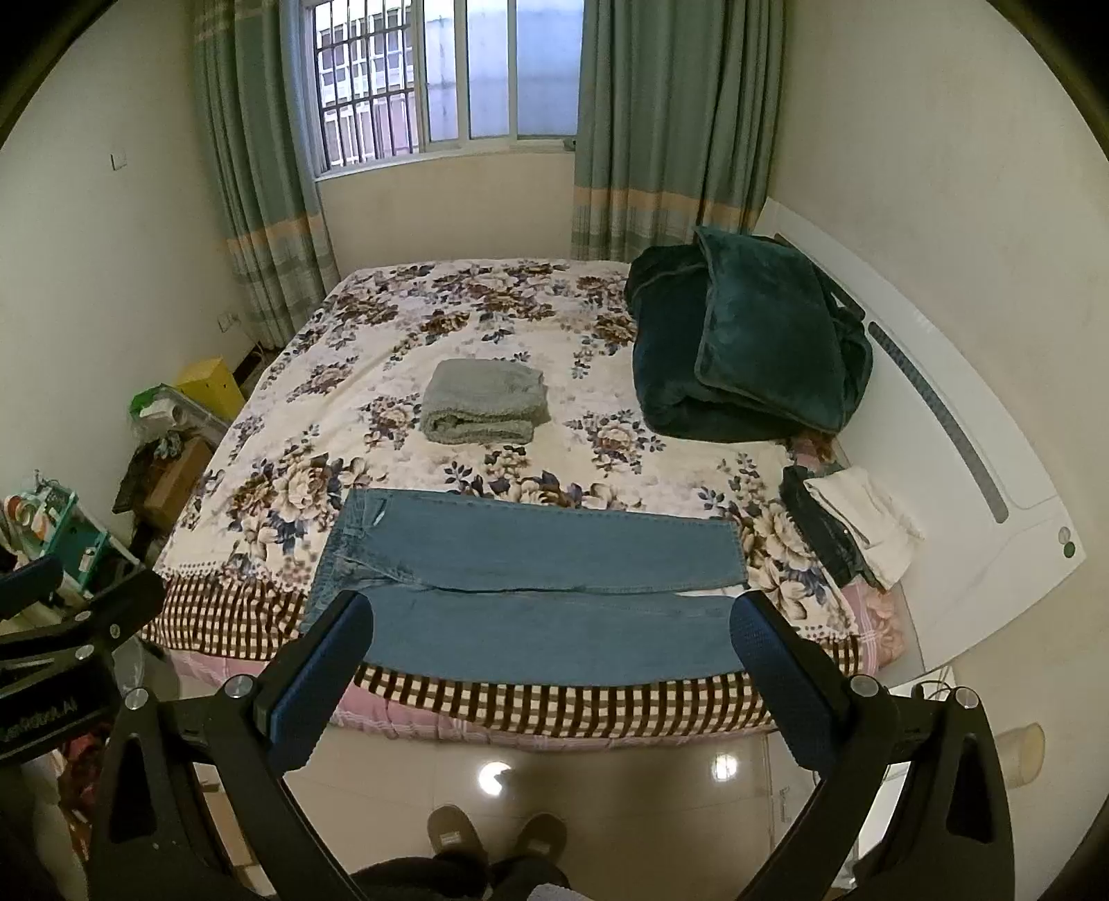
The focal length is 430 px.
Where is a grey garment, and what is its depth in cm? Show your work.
Position in the image: (475, 402)
Edge pixels: (422, 401), (545, 401)
Size in the image = 545 − 422 = 123 px
Real size ≈ 30.6 cm
Distance = focal length × real size / size in the image = 430 × 30.6 / 123 = 107.0 cm
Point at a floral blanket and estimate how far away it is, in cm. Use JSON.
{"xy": [333, 417], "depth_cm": 108.2}
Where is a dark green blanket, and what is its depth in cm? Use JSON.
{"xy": [748, 348], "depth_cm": 87.2}
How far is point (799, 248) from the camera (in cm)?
127.8
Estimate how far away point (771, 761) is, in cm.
90.0
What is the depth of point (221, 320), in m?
1.786
